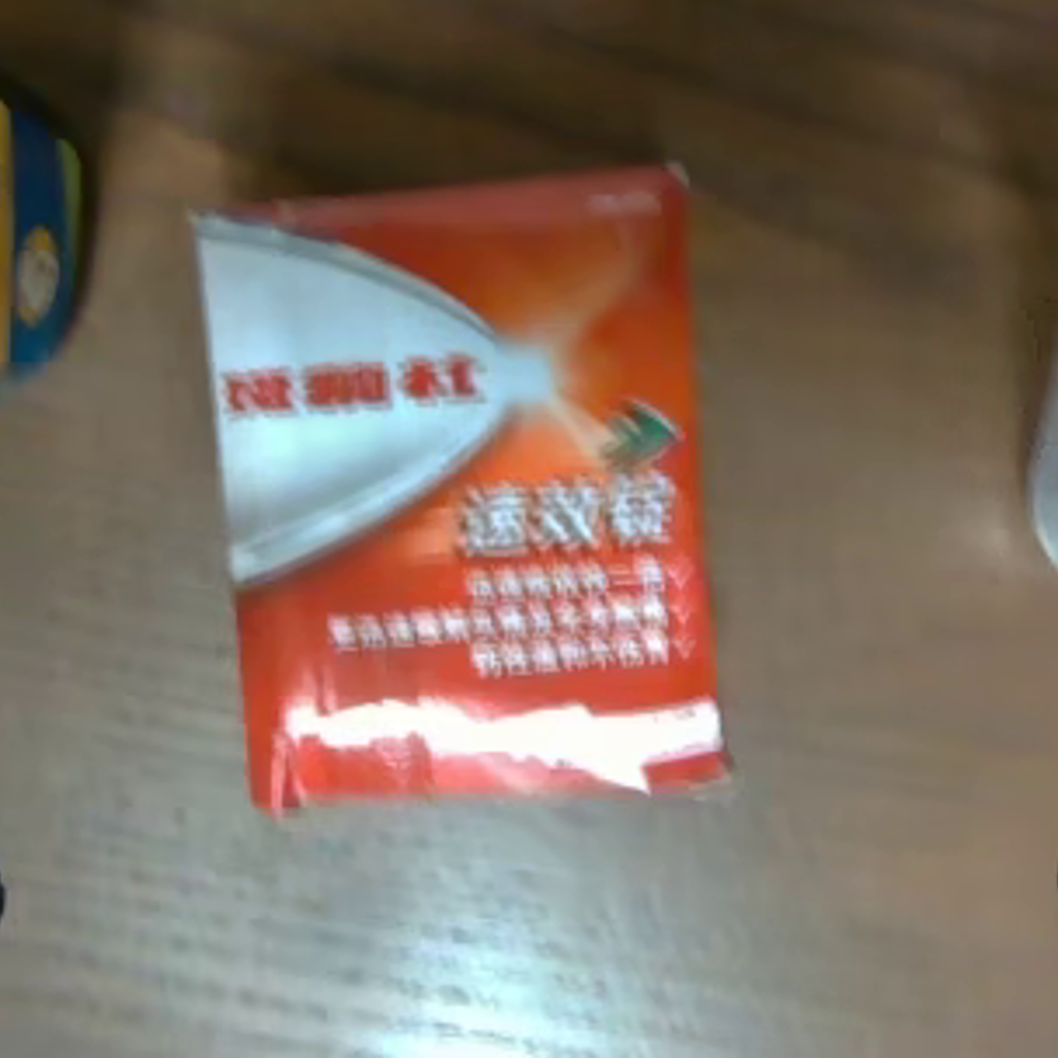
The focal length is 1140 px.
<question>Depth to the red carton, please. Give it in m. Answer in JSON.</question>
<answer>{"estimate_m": 0.156}</answer>
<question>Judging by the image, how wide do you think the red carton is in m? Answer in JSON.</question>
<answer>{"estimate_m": 0.065}</answer>
